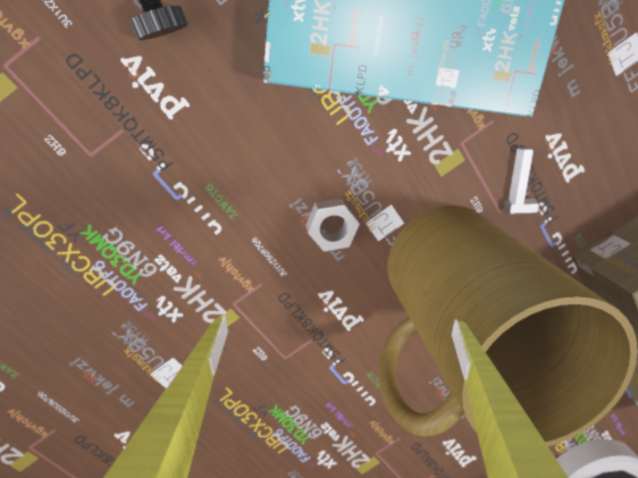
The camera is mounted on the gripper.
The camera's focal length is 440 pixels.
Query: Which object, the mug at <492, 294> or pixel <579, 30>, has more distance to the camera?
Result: pixel <579, 30>
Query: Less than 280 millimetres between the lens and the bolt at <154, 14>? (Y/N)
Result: Y
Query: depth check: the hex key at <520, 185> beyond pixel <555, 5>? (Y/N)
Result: Y
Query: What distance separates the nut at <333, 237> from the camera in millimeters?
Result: 256
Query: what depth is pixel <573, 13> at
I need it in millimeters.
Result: 231
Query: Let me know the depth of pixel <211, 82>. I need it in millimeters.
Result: 224
